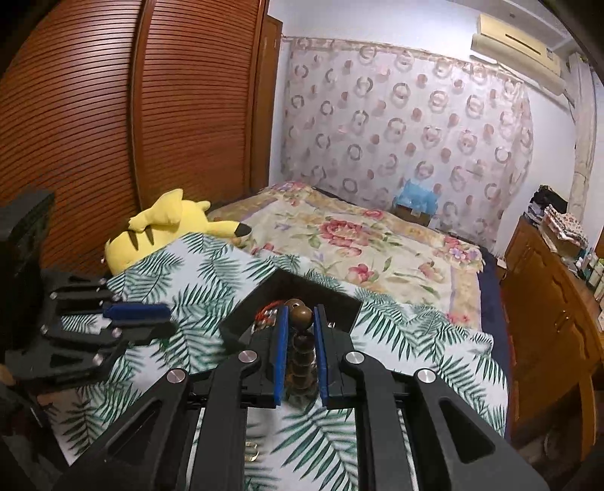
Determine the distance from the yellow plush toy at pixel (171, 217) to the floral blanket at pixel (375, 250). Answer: Approximately 85.0 cm.
